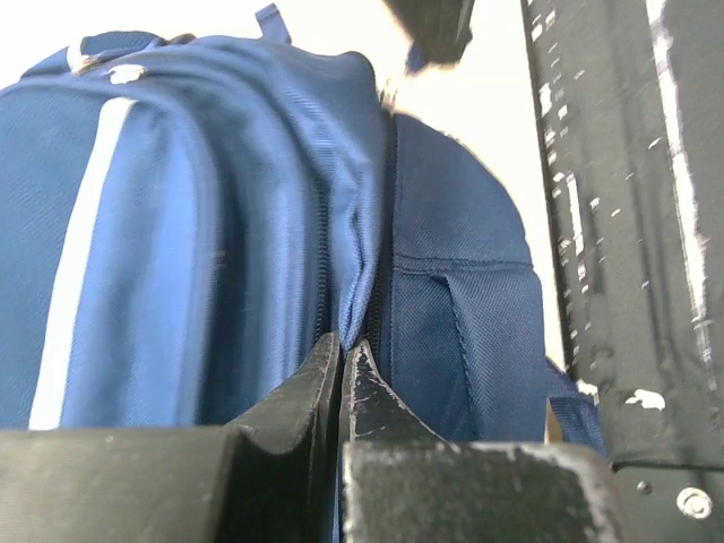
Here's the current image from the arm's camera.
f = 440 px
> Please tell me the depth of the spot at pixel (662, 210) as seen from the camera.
Close to 0.230m.
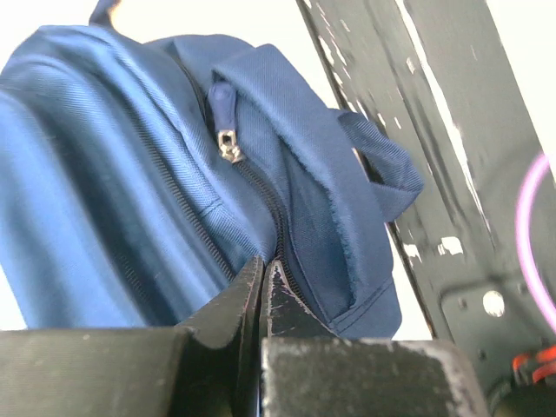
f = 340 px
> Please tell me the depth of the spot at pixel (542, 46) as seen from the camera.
Close to 0.219m.
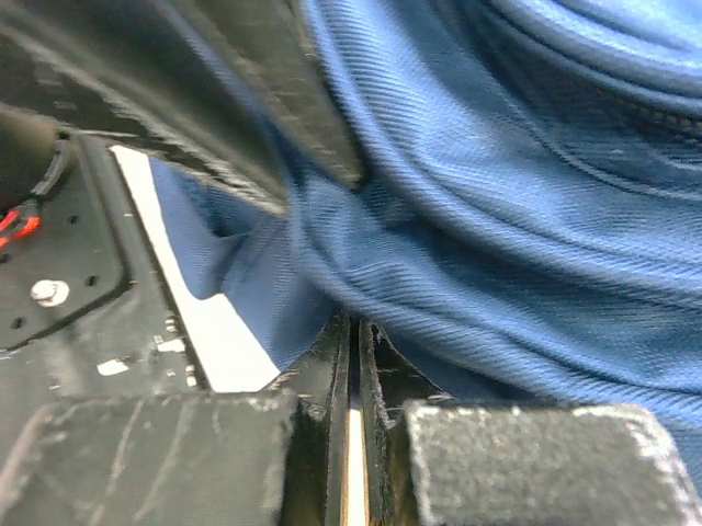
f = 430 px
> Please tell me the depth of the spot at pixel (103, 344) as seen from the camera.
Close to 0.203m.
